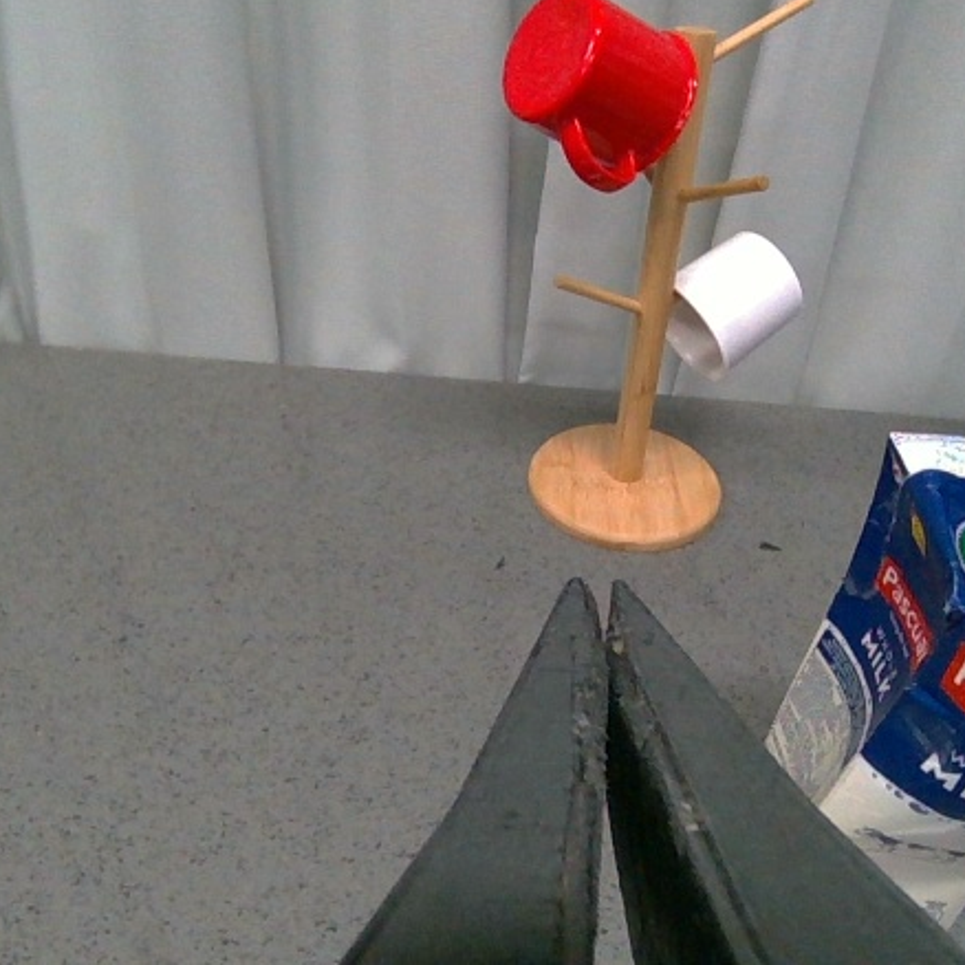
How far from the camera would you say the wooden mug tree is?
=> Approx. 58.9 cm
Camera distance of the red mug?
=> Approx. 39.7 cm
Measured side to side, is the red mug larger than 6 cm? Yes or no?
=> Yes
